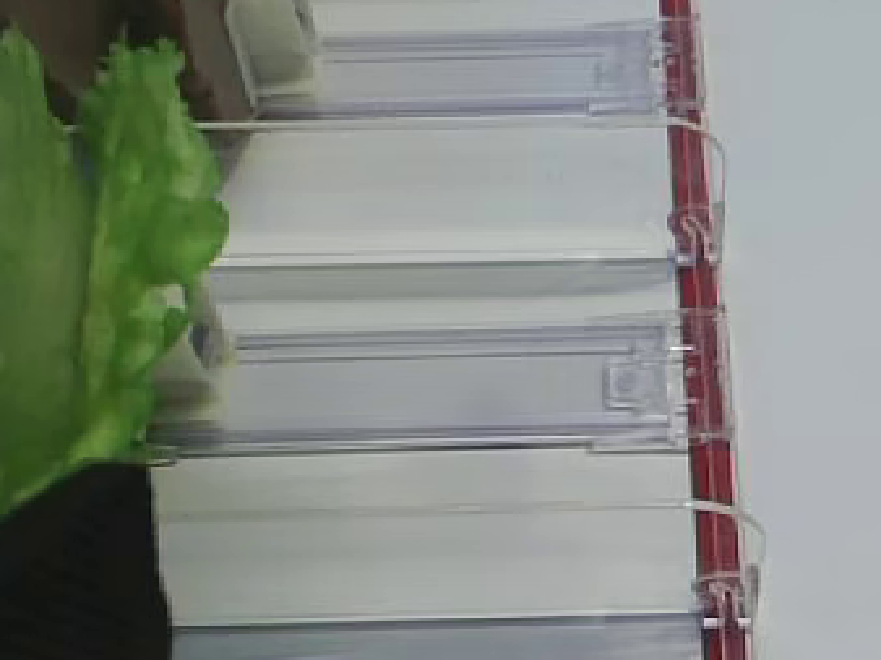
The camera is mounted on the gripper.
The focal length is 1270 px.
<question>lateral delta fingertips to the red strip at 684,202
Use m. Just the number. Use signs: + is right.</question>
<answer>0.023</answer>
<question>What is the lateral distance, with direction, from the gripper tips to the lettuce at 45,293, in m? Just the number. Use signs: + is right.</question>
<answer>-0.098</answer>
<question>How much reach is still needed along the approach axis to get level with the lettuce at 45,293, in m? Just the number.</question>
<answer>0.103</answer>
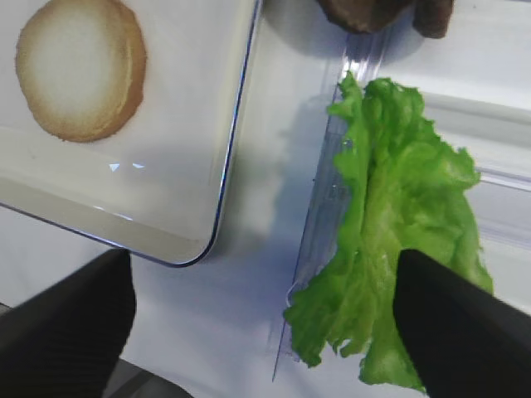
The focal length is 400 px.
<question>lateral delta fingertips to the ruffled green lettuce at 399,215
Use m. Just the number. Count right as positive.</question>
<answer>0.047</answer>
<question>How much reach is still needed along the approach axis to get level with the ruffled green lettuce at 399,215, in m? Just the number.</question>
<answer>0.023</answer>
